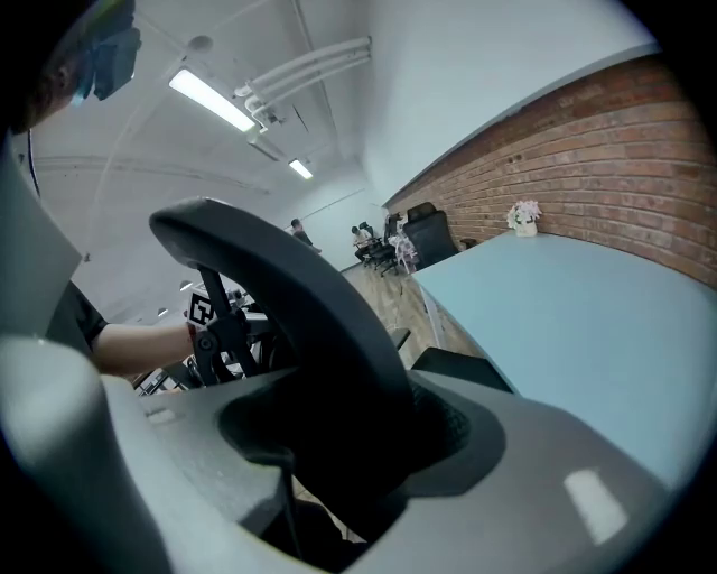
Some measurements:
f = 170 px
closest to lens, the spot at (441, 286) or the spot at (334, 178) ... spot at (441, 286)
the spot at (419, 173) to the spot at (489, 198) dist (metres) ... 0.93
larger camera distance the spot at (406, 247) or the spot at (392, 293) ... spot at (392, 293)
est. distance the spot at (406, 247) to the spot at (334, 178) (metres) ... 3.89
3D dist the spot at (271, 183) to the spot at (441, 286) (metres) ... 5.40
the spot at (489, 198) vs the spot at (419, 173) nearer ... spot at (489, 198)
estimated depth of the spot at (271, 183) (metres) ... 4.15
